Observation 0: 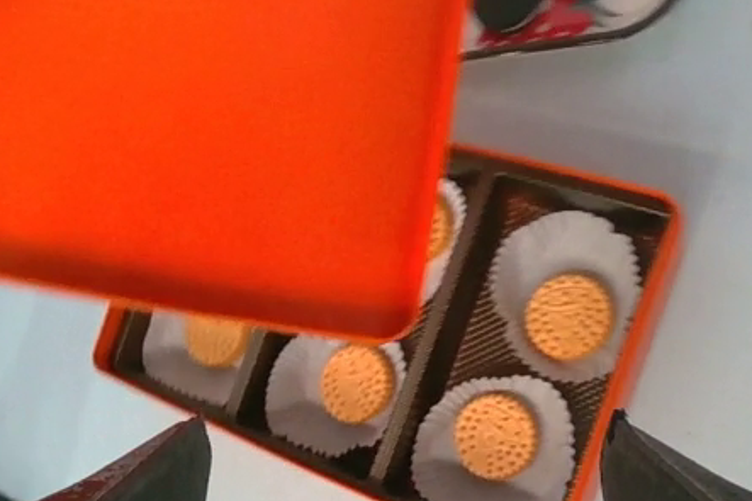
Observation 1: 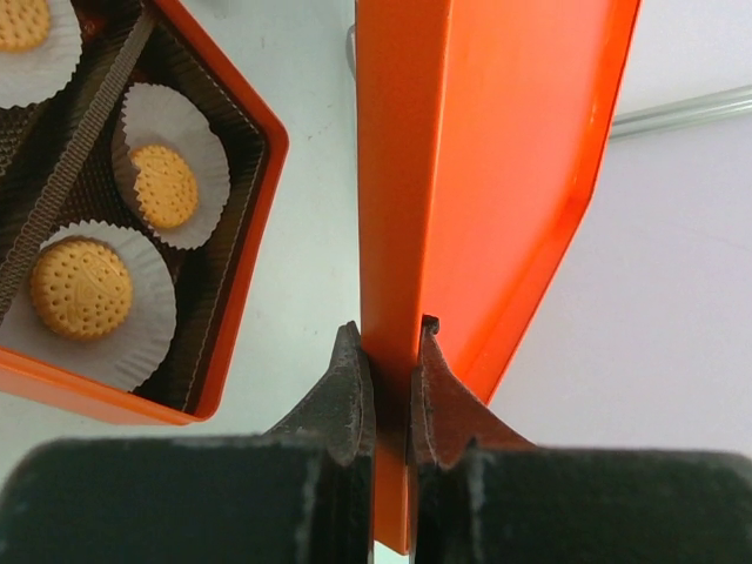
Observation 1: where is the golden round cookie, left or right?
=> left
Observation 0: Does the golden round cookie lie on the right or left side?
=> right
